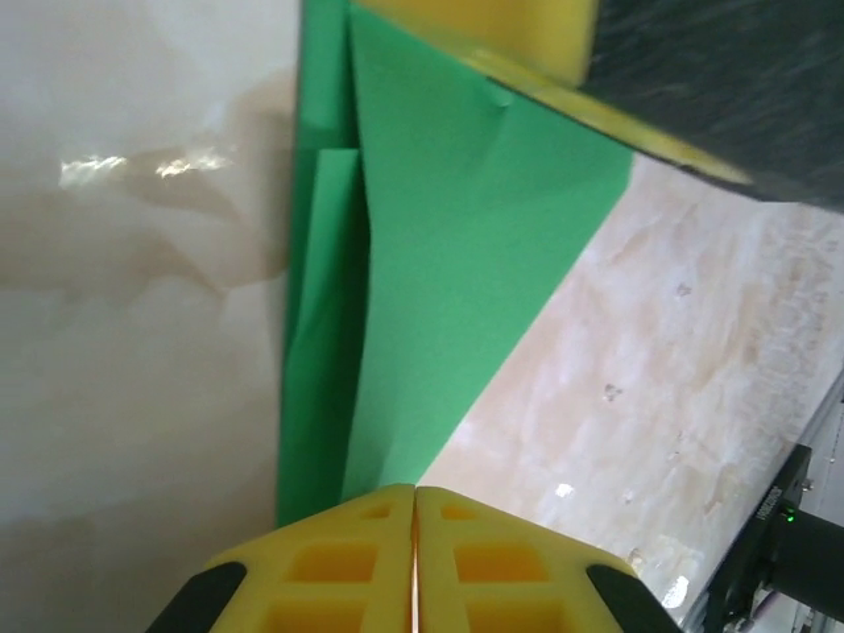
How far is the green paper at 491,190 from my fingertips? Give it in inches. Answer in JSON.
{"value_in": 2.5}
